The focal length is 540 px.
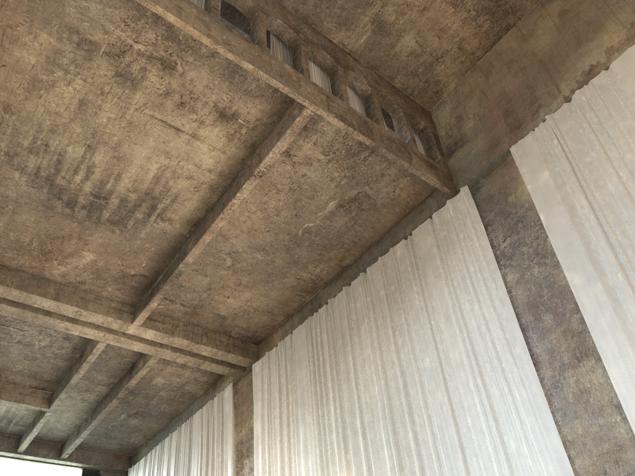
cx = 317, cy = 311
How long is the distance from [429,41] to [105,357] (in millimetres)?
11498

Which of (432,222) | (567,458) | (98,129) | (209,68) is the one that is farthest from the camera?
(432,222)

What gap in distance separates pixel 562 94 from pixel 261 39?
5.17 metres

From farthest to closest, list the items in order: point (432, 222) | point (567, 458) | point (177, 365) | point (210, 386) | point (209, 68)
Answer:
1. point (210, 386)
2. point (177, 365)
3. point (432, 222)
4. point (209, 68)
5. point (567, 458)

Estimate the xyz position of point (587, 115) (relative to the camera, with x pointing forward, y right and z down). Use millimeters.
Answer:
(8587, 4255, -3091)

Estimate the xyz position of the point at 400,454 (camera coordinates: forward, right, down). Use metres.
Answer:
(9.61, 1.46, 2.52)

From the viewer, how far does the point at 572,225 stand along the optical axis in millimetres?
8167

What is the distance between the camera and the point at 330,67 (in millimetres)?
10387

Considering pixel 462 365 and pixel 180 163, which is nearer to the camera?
pixel 462 365

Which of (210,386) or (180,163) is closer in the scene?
(180,163)

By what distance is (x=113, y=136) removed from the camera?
379 inches

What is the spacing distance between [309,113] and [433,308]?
408 cm

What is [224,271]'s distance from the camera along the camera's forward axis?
42.0 ft

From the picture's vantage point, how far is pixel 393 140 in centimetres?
1009

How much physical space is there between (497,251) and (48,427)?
16160 millimetres

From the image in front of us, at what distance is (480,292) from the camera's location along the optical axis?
924cm

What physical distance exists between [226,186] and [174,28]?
124 inches

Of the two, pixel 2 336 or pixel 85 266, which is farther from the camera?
pixel 2 336

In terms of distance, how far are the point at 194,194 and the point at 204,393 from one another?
27.4 ft

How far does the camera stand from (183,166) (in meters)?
10.3

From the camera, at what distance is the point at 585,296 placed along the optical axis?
767 cm

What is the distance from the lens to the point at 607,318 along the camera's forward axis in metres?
7.33

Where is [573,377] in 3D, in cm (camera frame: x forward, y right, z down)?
(763, 359, 92)
